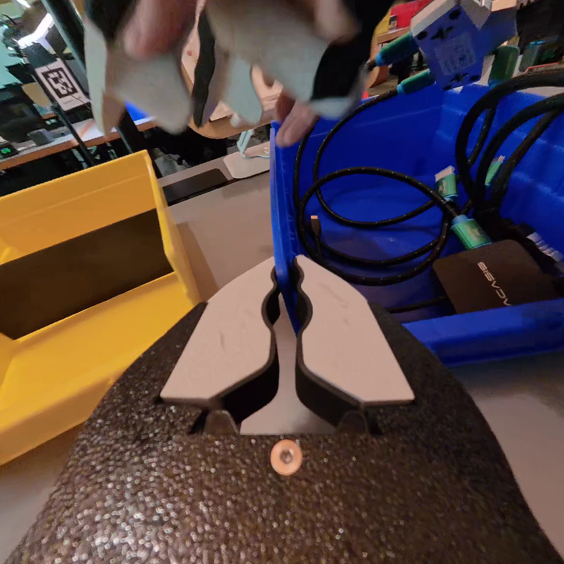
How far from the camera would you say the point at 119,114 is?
0.163 meters

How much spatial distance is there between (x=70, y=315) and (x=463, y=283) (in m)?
0.369

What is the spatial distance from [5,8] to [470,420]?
22.777 ft

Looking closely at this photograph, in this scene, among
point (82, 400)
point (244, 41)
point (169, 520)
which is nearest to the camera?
point (169, 520)

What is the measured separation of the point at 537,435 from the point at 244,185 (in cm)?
45.8

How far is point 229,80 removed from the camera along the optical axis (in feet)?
0.645

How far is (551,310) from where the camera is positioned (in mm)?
119

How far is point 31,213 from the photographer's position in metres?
0.326

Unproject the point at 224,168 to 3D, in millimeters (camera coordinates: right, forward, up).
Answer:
(-120, 546, 241)

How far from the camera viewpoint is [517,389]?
0.148 m

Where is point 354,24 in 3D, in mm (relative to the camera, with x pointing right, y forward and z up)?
(31, 106, 108)

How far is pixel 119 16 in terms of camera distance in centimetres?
12.2

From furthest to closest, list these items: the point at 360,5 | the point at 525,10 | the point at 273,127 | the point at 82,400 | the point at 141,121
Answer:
the point at 141,121, the point at 525,10, the point at 273,127, the point at 82,400, the point at 360,5

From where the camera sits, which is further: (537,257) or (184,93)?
(537,257)

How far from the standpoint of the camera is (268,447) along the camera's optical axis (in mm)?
51

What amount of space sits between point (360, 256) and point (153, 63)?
20.1 centimetres

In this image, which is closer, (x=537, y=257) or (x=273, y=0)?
(x=273, y=0)

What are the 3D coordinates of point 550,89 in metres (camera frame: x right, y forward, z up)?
(0.407, 0.376, 0.292)

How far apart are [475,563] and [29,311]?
357 millimetres

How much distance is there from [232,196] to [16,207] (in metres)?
0.269

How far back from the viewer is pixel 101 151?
5.894ft

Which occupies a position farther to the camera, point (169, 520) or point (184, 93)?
point (184, 93)

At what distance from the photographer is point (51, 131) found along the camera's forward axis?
58.89 inches
